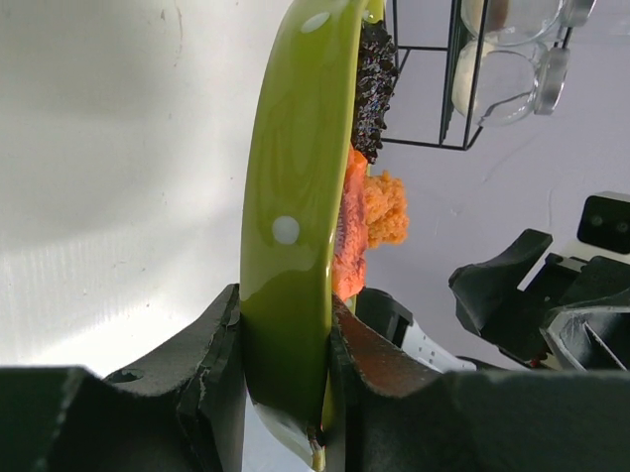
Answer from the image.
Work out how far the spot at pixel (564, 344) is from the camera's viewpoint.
About 261 mm.
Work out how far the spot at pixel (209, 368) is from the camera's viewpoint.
About 76 mm.
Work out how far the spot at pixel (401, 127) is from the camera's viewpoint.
About 759 mm.
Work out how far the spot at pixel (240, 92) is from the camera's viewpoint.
About 354 mm.
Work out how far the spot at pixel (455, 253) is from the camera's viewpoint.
About 770 mm.
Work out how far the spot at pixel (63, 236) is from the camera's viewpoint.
About 223 mm.
